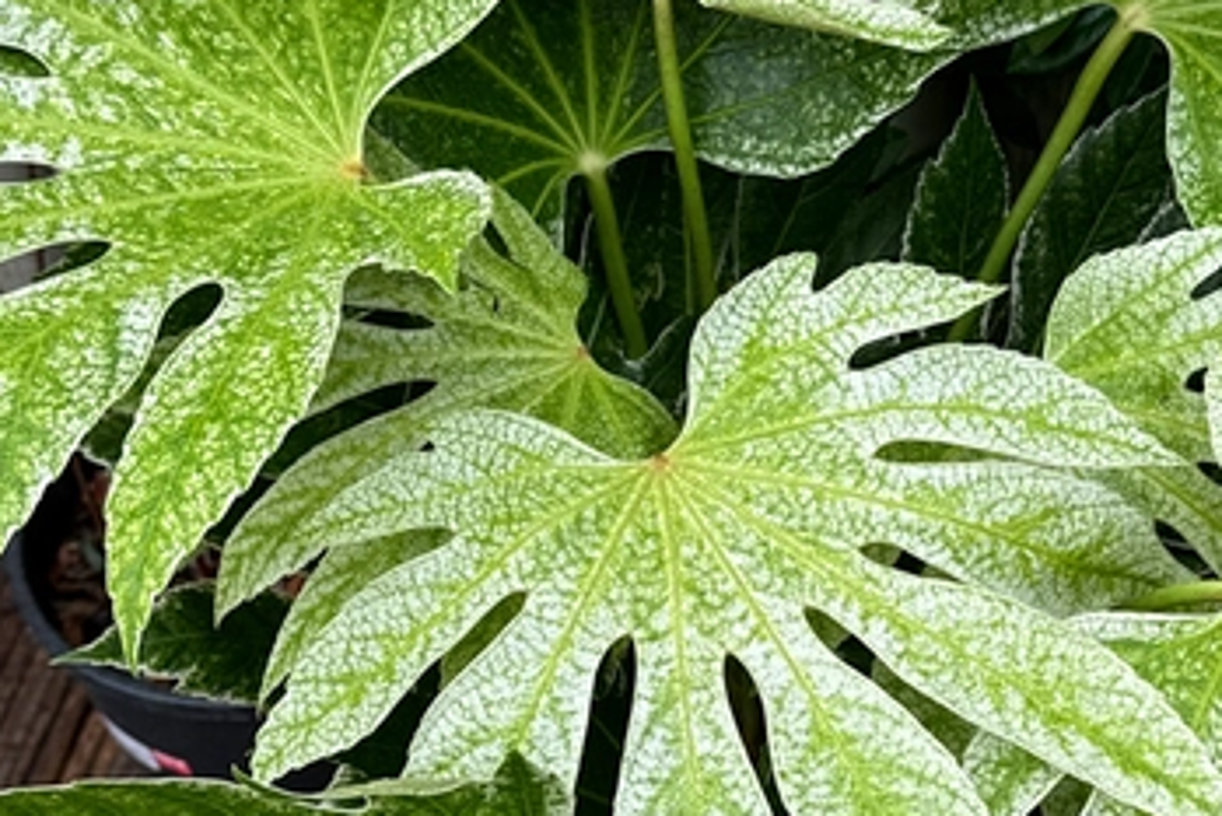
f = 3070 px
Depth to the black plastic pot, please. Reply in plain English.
The z-distance from the camera to the black plastic pot is 35.6 inches.
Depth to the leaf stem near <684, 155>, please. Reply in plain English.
The z-distance from the camera to the leaf stem near <684, 155> is 28.9 inches.
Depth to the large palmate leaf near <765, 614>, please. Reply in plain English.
The z-distance from the camera to the large palmate leaf near <765, 614> is 25.7 inches.
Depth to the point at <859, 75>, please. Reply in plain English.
The z-distance from the camera to the point at <859, 75> is 28.6 inches.
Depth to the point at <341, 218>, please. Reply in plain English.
The z-distance from the camera to the point at <341, 218> is 25.0 inches.
